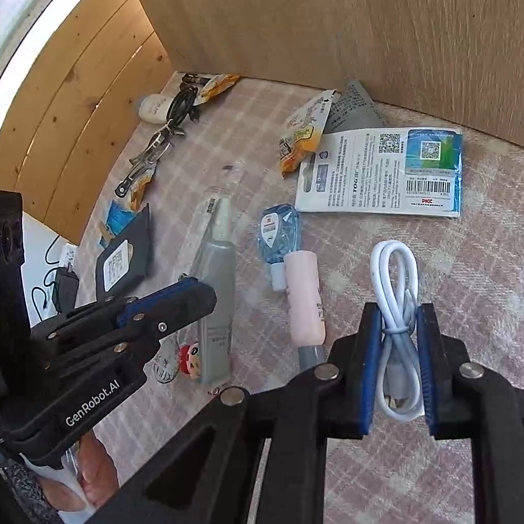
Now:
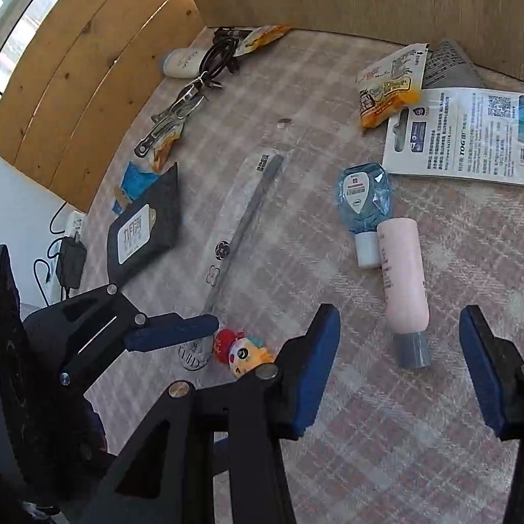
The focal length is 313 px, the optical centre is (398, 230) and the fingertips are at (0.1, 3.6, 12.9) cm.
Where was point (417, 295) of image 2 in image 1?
[312, 315]
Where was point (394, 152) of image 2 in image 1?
[304, 193]
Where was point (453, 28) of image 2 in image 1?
[357, 70]
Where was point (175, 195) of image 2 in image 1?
[148, 232]
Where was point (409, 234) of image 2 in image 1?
[305, 264]
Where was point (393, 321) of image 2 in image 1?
[295, 337]
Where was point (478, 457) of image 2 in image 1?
[378, 460]
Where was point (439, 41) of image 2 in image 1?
[347, 85]
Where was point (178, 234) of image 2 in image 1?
[150, 266]
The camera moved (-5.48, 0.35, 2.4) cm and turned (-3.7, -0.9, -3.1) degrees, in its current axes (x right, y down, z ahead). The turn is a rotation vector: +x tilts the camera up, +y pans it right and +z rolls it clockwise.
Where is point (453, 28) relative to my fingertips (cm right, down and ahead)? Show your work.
Same point in image 1: (357, 70)
Lens distortion: too large to triangulate
Depth: about 16.7 cm
Right of the camera: about 3.5 cm
Down from the camera: about -13.0 cm
Offset = (right, down, depth) - fingertips = (3.5, -13.0, 16.7) - (0.1, 3.6, 12.9) = (3.4, -16.6, 3.8) cm
If I closed now, would that point be between the fingertips? no
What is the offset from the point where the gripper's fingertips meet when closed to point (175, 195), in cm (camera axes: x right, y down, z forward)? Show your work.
Same point in image 1: (148, 232)
Lens distortion: too large to triangulate
Depth: about 21.5 cm
Right of the camera: about -18.9 cm
Down from the camera: about -3.0 cm
Offset = (right, down, depth) - fingertips = (-18.9, -3.0, 21.5) - (0.1, 3.6, 12.9) = (-19.0, -6.6, 8.6) cm
If I closed now, would that point be between the fingertips? no
